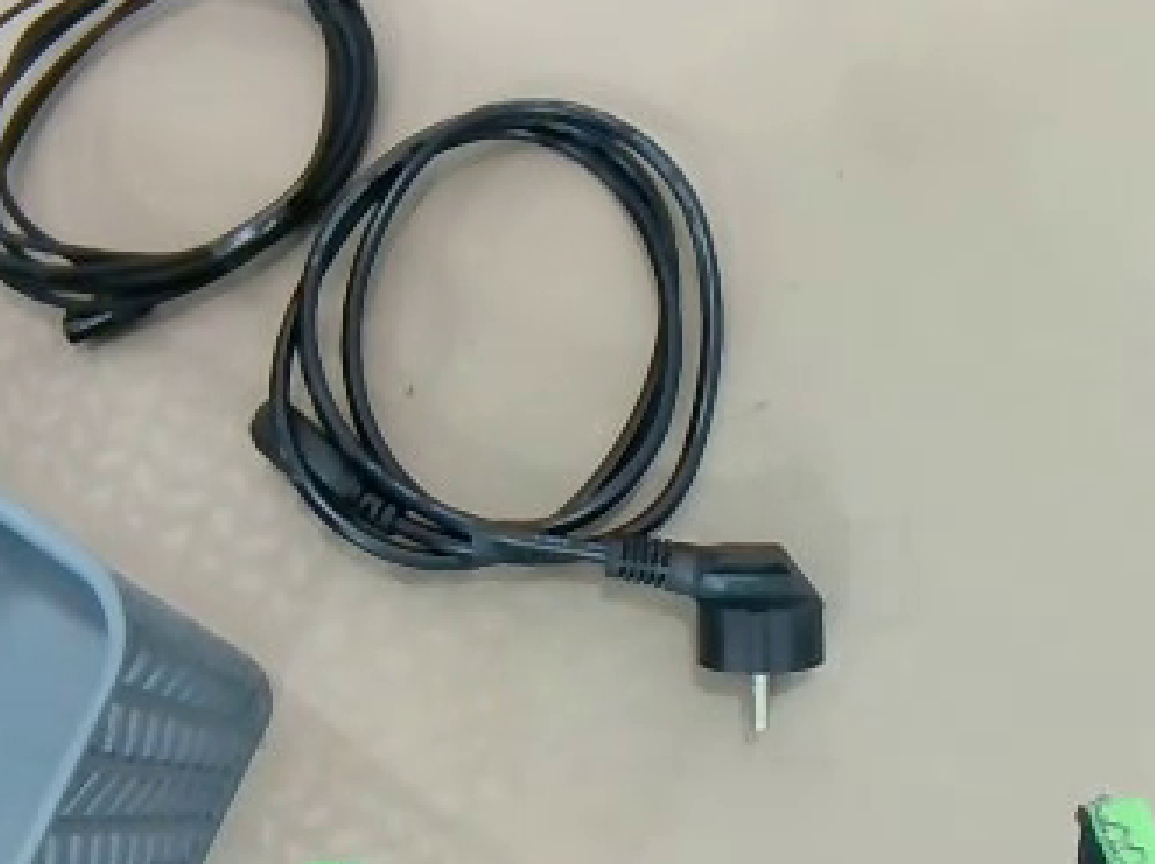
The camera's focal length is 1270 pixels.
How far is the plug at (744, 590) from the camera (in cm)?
37.4
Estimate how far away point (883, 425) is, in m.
0.407
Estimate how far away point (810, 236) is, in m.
0.425
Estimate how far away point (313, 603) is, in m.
0.392
